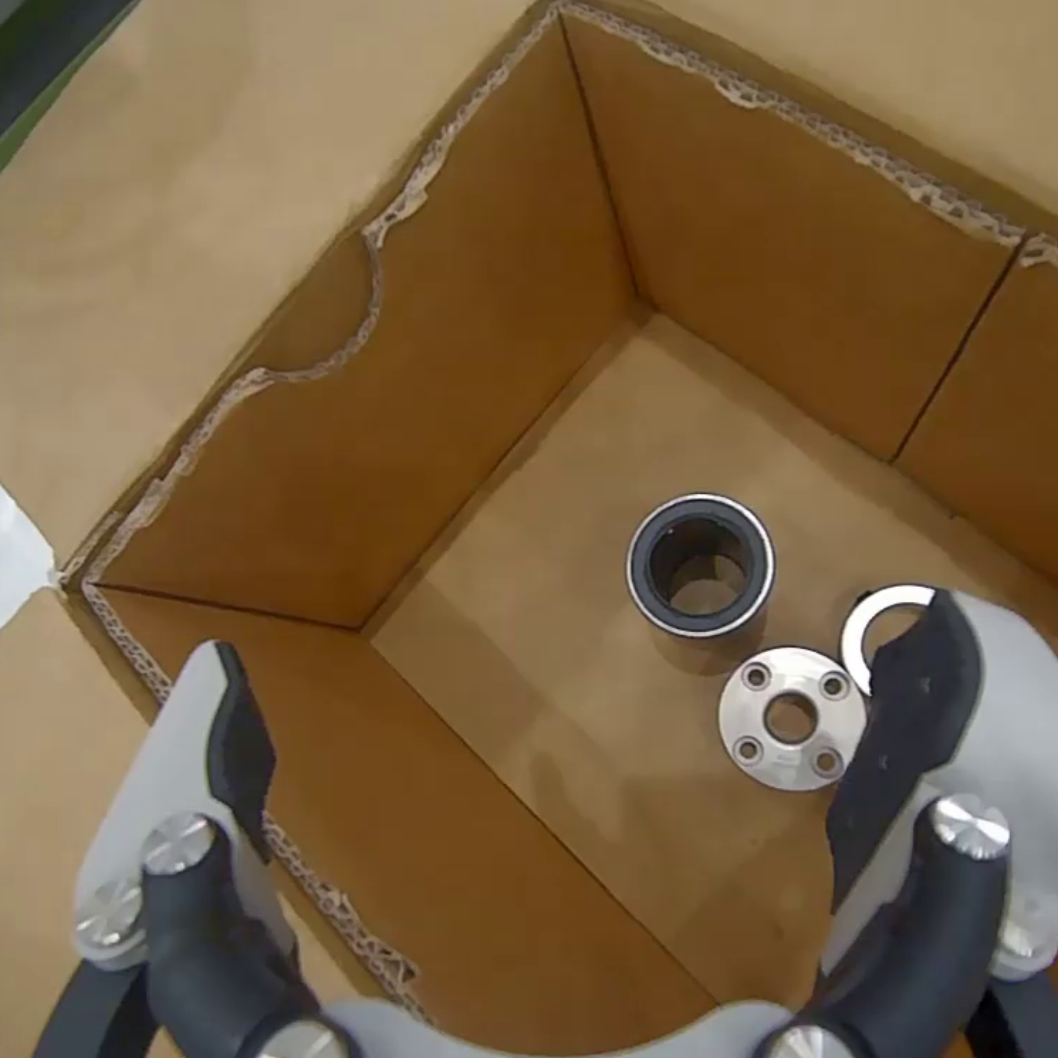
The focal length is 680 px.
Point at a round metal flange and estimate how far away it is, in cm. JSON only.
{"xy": [793, 712], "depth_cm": 28.4}
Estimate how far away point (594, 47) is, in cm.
18.9
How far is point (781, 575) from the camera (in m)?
0.296
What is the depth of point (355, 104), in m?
0.192
